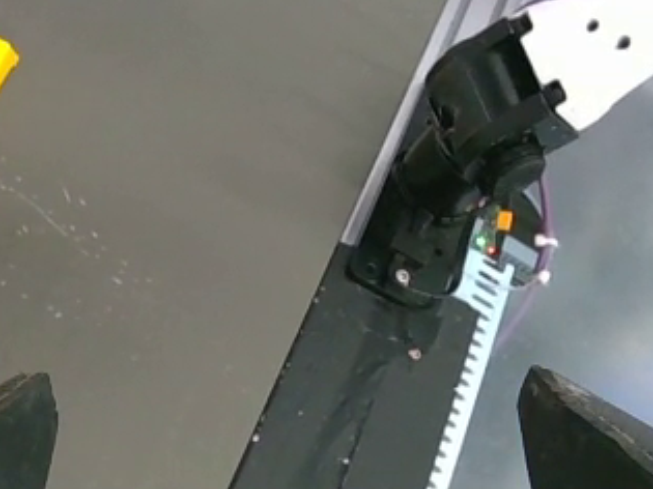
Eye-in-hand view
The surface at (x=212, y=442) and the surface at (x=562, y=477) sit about 36.5 cm from each other.
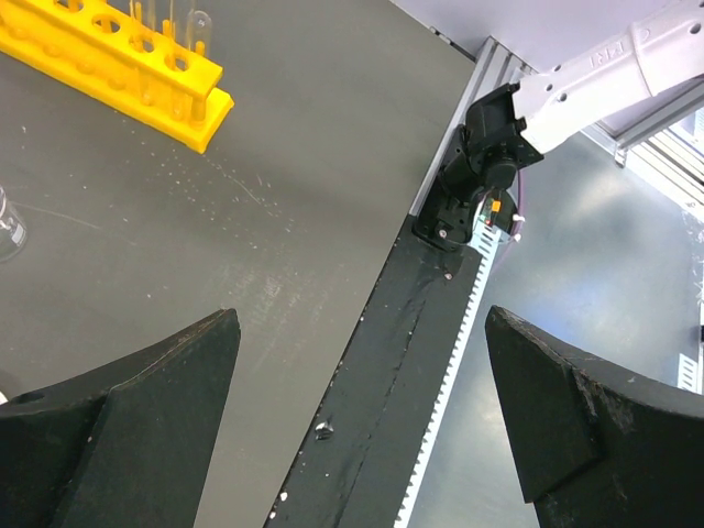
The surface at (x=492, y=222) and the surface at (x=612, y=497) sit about 53.6 cm from each other.
